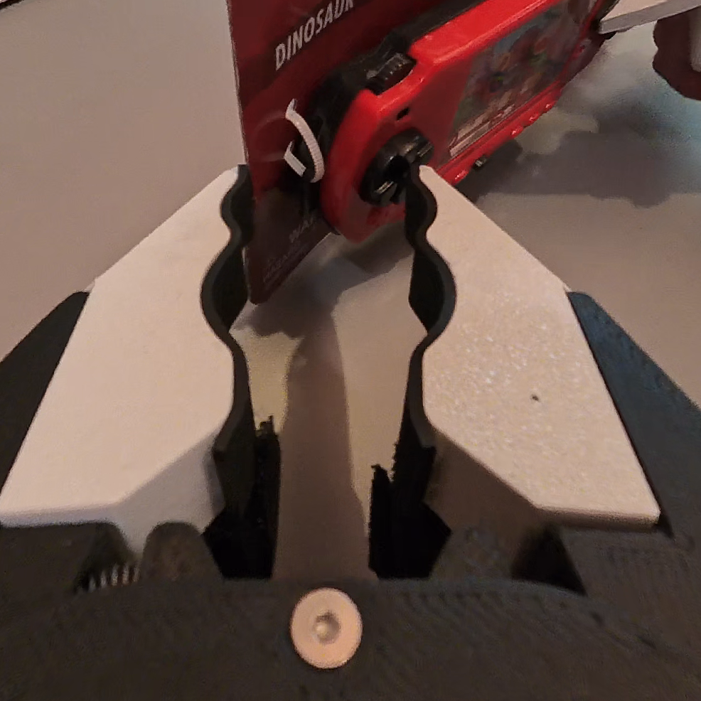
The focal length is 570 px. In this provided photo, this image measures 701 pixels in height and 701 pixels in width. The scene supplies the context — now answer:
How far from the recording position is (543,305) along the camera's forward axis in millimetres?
91

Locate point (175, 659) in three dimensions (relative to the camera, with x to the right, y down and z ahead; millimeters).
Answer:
(-14, 24, 53)

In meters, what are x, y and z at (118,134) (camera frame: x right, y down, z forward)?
(-0.085, -0.081, 0.196)

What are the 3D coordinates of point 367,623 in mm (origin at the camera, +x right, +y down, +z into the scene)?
(1, 22, 56)

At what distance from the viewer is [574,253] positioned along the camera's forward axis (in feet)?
0.786

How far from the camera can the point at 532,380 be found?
0.081 m

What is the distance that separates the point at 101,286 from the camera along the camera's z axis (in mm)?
92

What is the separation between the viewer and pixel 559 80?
0.624ft

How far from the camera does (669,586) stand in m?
0.063

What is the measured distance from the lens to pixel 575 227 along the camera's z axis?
0.806ft

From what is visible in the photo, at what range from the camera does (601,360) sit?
0.083 meters

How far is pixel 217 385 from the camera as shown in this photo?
0.079 meters
